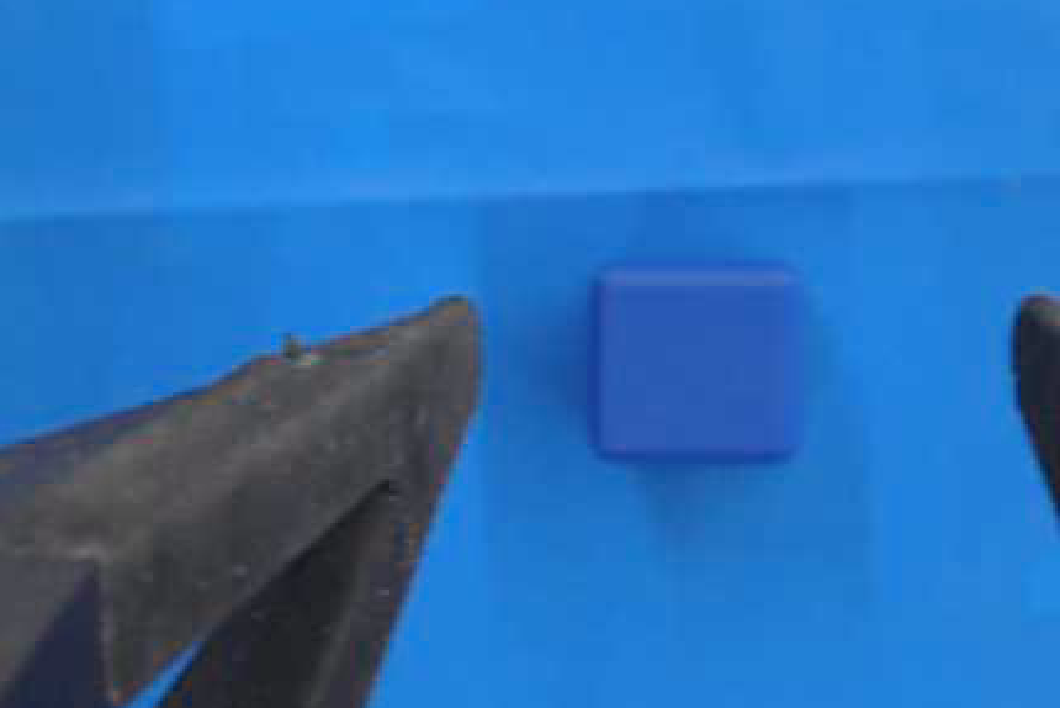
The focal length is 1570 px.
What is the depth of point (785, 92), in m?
0.355
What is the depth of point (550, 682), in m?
0.354
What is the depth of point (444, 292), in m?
0.356
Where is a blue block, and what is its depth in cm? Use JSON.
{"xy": [698, 363], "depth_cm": 31.1}
